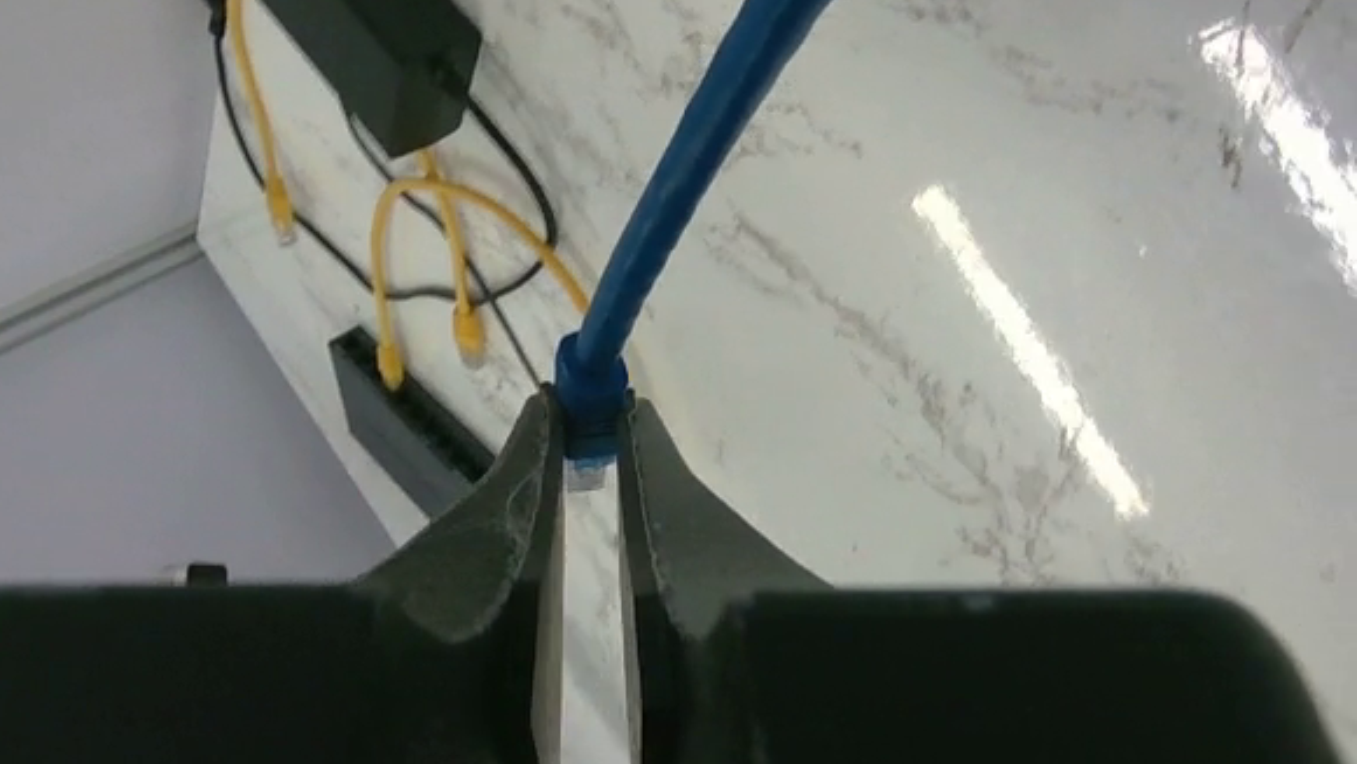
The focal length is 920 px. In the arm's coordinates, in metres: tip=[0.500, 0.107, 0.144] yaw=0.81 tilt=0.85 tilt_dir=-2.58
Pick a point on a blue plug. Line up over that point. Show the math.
Blue plug: at (589, 428)
Spot straight below the gripper: (982, 155)
Offset right in the picture: about 0.007 m, ignoring height (the point only appears left of the landing spot because of the viewpoint)
Offset up in the picture: about 0.006 m, ignoring height (the point only appears below the landing spot because of the viewpoint)
Picture right, in the arm's axes = (cos(yaw), sin(yaw)) = (cos(0.81), sin(0.81)) = (0.689, 0.724)
Picture up, in the arm's axes = (-sin(yaw), cos(yaw)) = (-0.724, 0.689)
Move = offset right * picture right + offset up * picture up = 0.007 * (0.689, 0.724) + 0.006 * (-0.724, 0.689) = (0.000, 0.009) m
New position = tip + move = (0.500, 0.107) + (0.000, 0.009) = (0.500, 0.116) m
Distance to move = sqrt(0.000^2 + 0.009^2) = 0.009 m
Already lined up (within 0.02 m)? 0.009 < 0.02, so yes
